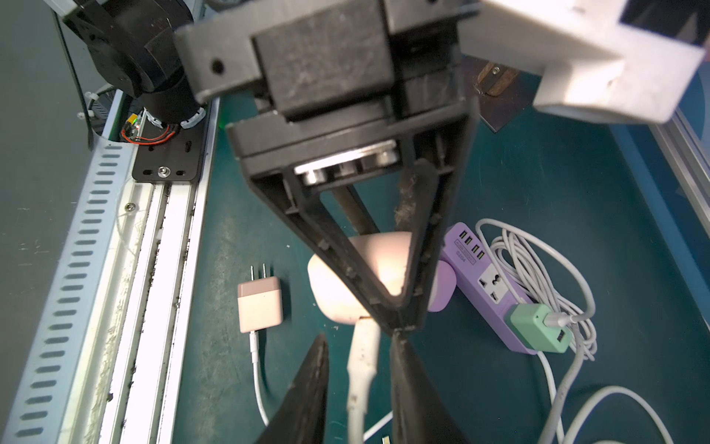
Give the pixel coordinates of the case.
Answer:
(330, 284)

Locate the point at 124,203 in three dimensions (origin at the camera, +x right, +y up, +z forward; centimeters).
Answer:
(-27.2, 0.4, 29.4)

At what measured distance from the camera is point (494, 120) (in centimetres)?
44.6

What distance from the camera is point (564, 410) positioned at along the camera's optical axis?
0.299m

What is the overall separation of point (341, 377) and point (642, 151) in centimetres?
64.7

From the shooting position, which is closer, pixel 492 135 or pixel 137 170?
pixel 137 170

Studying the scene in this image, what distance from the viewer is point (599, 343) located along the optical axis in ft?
1.109

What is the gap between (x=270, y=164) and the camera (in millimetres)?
66

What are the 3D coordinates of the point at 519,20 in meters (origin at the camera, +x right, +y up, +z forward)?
(0.048, 0.051, 0.073)

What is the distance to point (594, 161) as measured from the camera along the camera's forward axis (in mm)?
460

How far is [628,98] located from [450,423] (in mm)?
100

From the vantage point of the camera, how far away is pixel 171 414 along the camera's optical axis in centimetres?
23.8

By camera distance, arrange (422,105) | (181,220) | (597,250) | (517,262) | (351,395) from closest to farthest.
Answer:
(422,105)
(351,395)
(181,220)
(517,262)
(597,250)

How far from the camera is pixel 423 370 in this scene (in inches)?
3.11

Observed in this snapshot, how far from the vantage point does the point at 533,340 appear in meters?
0.274

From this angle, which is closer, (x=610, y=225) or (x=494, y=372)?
(x=494, y=372)

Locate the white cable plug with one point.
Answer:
(362,346)

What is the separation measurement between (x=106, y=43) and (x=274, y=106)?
26.6 cm

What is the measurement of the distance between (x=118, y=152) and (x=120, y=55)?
14.1 cm
